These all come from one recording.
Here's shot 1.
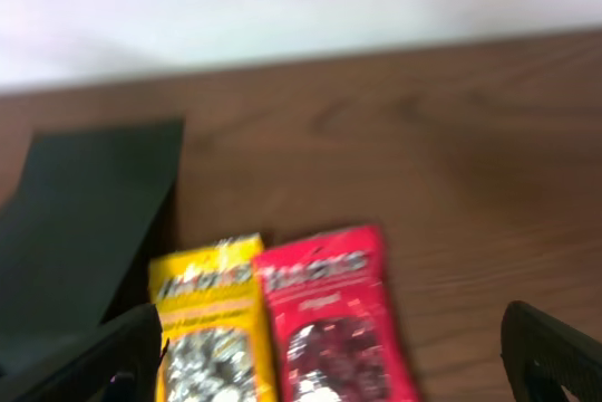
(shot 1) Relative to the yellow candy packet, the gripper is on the right.
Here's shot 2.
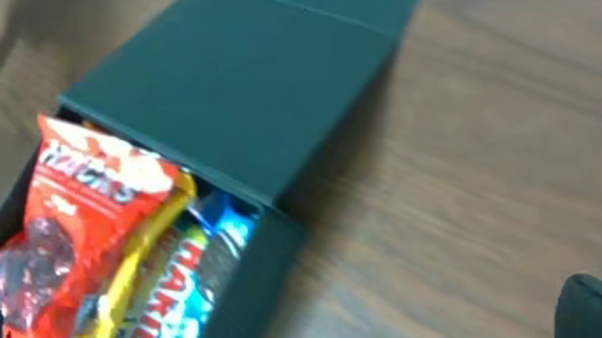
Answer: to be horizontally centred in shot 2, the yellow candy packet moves right.
